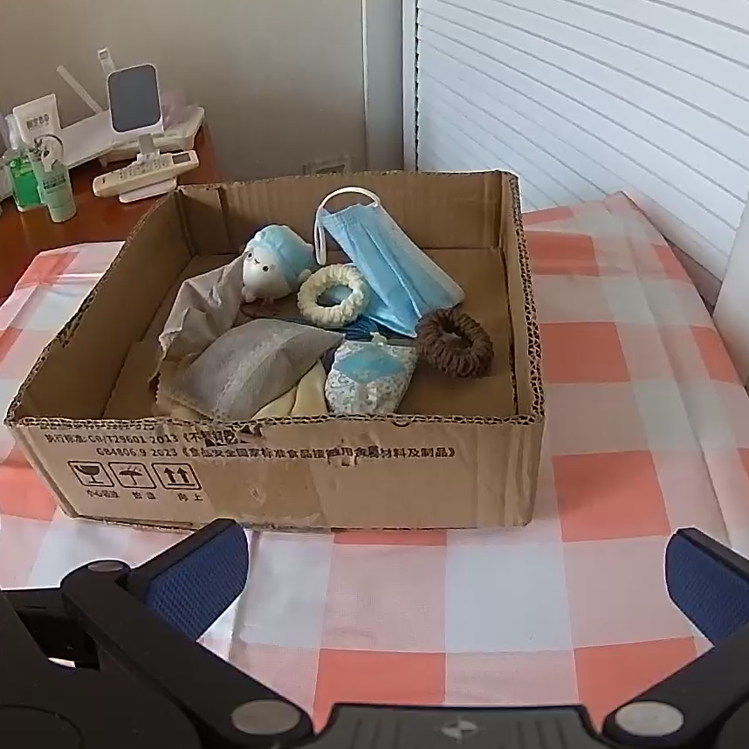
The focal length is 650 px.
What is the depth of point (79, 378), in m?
0.322
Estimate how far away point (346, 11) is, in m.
0.910
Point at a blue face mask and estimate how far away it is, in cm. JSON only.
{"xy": [386, 265], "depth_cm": 37.5}
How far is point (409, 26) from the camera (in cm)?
92.0
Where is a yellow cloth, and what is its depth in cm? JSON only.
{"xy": [298, 401], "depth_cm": 33.7}
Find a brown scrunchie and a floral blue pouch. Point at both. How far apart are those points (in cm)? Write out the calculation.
Brown scrunchie: at (456, 344), depth ≈ 36.2 cm
Floral blue pouch: at (368, 379), depth ≈ 33.5 cm
Offset in the image plane ≈ 4.9 cm
Depth offset = 36.2 - 33.5 = 2.7 cm
Total distance = √(offset in the image plane² + depth offset²) = √(4.9² + 2.7²) = 5.6 cm
